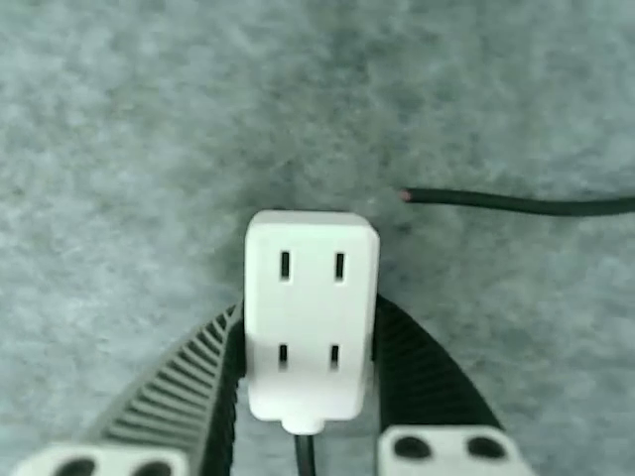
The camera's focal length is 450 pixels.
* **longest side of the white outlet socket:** 0.055 metres
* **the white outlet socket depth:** 0.102 metres
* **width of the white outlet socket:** 0.030 metres
